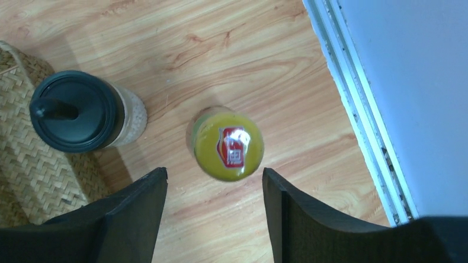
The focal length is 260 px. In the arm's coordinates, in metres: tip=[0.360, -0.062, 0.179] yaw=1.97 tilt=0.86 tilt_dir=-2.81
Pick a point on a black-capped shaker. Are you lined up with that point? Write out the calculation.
Black-capped shaker: at (73, 110)
Where the gripper would land if lowered straight down: (213, 174)
Gap right in the image ≈ -0.096 m
Gap up in the image ≈ 0.040 m
Image right, in the arm's axes = (cos(yaw), sin(yaw)) = (cos(1.97), sin(1.97)) = (-0.389, 0.921)
Image up, in the arm's axes = (-sin(yaw), cos(yaw)) = (-0.921, -0.389)
Move = gap right × image right + gap up × image up = -0.096 × (-0.389, 0.921) + 0.040 × (-0.921, -0.389) = (0.001, -0.104) m
Goal = tip + move = (0.360, -0.062) + (0.001, -0.104) = (0.361, -0.166) m
Distance to move = √(0.001² + (-0.104)²) = 0.104 m
Lined up (within 0.02 m)? 0.104 ≥ 0.02, so no
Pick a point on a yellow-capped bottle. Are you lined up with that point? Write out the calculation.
Yellow-capped bottle: at (226, 146)
Where the gripper would land if lowered straight down: (213, 174)
Gap right in the image ≈ 0.005 m
Gap up in the image ≈ 0.017 m
Image right, in the arm's axes = (cos(yaw), sin(yaw)) = (cos(1.97), sin(1.97)) = (-0.389, 0.921)
Image up, in the arm's axes = (-sin(yaw), cos(yaw)) = (-0.921, -0.389)
Move = gap right × image right + gap up × image up = 0.005 × (-0.389, 0.921) + 0.017 × (-0.921, -0.389) = (-0.018, -0.002) m
Goal = tip + move = (0.360, -0.062) + (-0.018, -0.002) = (0.342, -0.064) m
Distance to move = √((-0.018)² + (-0.002)²) = 0.018 m
Lined up (within 0.02 m)? 0.018 < 0.02, so yes
